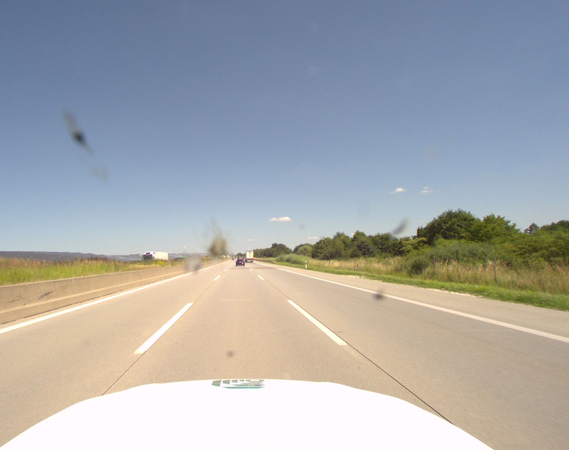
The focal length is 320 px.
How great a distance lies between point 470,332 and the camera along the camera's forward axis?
6.90 m

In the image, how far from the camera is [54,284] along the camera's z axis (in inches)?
371

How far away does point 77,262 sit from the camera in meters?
11.8

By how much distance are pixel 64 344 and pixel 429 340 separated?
21.8 ft

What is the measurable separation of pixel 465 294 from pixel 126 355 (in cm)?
1329

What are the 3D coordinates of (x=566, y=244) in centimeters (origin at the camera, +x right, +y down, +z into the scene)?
(1572, 126, 2128)

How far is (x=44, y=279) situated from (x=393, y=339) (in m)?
10.2

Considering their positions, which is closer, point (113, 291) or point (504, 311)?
point (504, 311)

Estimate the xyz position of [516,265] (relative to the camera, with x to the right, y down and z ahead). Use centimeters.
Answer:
(1369, 257, 2195)

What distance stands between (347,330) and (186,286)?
40.6ft

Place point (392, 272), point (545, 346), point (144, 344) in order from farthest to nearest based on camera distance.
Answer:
1. point (392, 272)
2. point (545, 346)
3. point (144, 344)

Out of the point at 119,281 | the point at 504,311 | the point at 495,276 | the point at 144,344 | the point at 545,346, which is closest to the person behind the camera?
the point at 144,344

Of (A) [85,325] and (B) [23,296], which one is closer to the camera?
(A) [85,325]

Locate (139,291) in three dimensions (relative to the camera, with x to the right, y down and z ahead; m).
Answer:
(-7.01, 3.14, 14.51)

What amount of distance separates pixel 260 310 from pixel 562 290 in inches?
496

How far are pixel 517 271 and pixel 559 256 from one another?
3.30 meters

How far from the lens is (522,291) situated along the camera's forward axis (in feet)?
46.0

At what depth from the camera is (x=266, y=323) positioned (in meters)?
7.38

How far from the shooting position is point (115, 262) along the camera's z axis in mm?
15785

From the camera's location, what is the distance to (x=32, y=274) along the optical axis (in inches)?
354

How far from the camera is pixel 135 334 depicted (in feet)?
19.9

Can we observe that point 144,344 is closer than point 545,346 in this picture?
Yes

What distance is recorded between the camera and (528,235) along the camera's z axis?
28.6 meters
